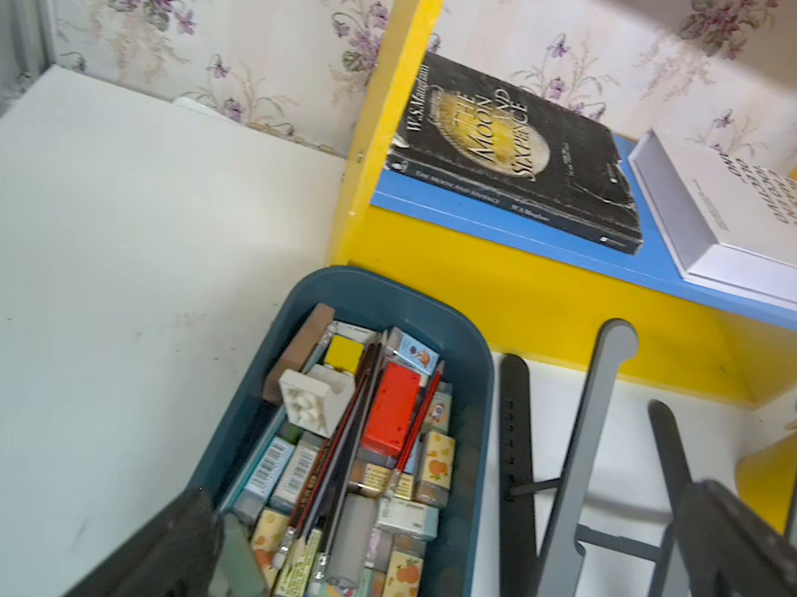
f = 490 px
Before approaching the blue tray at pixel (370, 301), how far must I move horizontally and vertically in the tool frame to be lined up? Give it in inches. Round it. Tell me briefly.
It's 3 inches left and 5 inches down.

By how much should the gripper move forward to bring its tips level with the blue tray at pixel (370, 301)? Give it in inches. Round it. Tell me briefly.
11 inches ahead.

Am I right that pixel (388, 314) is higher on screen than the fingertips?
Yes.

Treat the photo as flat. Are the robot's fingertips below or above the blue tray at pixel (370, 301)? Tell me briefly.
The robot's fingertips appear below the blue tray at pixel (370, 301) in the photo.

